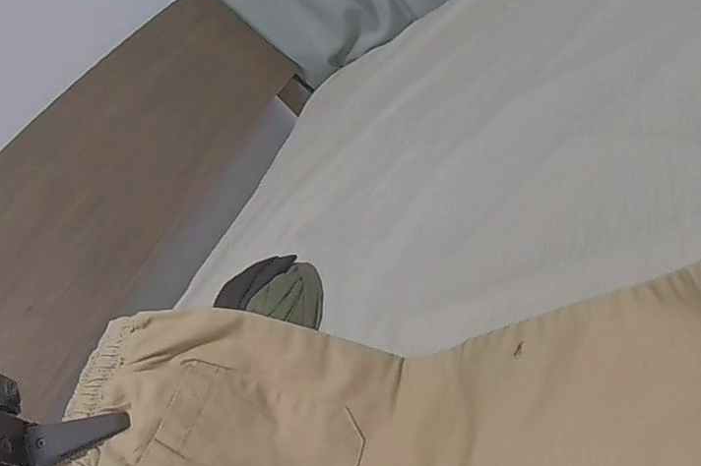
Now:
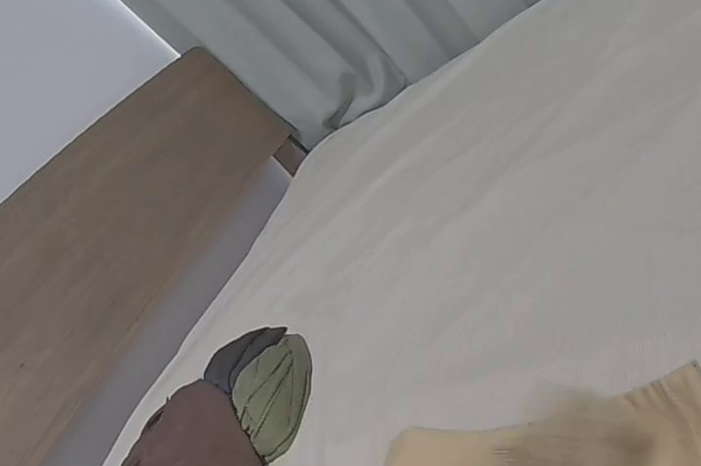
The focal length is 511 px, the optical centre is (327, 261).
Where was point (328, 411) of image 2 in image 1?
[339, 333]
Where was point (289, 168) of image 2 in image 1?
[294, 107]
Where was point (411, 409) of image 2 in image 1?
[424, 324]
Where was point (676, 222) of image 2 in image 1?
[696, 128]
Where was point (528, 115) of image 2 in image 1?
[540, 38]
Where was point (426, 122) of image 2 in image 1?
[435, 53]
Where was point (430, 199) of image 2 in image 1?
[440, 123]
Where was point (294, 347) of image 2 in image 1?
[305, 274]
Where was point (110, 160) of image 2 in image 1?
[113, 102]
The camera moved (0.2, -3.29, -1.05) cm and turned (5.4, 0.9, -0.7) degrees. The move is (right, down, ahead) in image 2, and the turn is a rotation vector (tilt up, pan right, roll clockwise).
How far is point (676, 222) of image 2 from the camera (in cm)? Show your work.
In image 1: (696, 128)
Lens distortion: too large to triangulate
Depth by eye ≈ 33.1 cm
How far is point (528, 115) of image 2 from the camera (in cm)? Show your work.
In image 1: (540, 38)
Lens distortion: too large to triangulate
Depth by eye ≈ 64.5 cm
